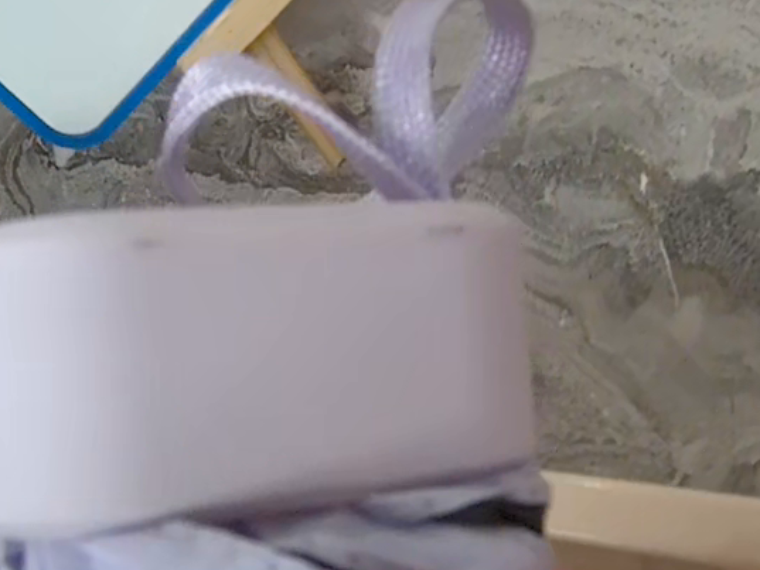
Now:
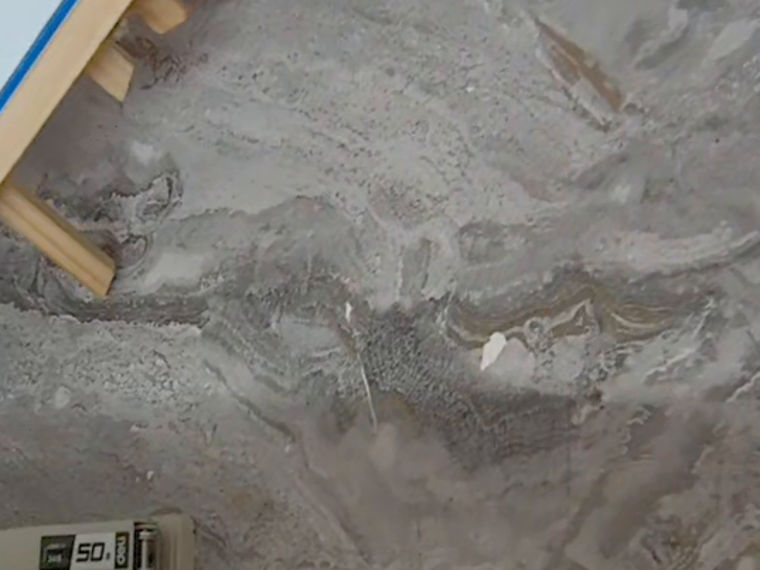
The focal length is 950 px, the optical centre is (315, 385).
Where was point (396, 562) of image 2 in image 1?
[702, 439]
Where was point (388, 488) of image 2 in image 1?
[691, 364]
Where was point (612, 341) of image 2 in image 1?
out of view
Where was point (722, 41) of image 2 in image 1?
out of view
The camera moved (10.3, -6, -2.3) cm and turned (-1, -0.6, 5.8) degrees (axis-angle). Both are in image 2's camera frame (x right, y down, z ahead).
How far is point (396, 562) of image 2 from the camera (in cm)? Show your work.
Match in image 1: (702, 439)
Lens distortion: small, but non-square pixels can throw off triangulation
Depth ≈ 33.4 cm
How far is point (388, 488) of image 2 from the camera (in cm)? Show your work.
Match in image 1: (691, 364)
Lens distortion: small
Corrected for the turn = (691, 364) rotated by (1, 0.6, -5.8) degrees = (698, 309)
Disparity in x = 698 − 388 = 310 px
Pixels from centre = 698 − 315 = 383 px
Depth = (focal length × move right − pixels from centre × move ahead) / disparity = (950 × 10.3 − 383 × (-2.3)) / 310 = (9785 − (-880.9)) / 310 = 10665.9 / 310 = 34.4 cm
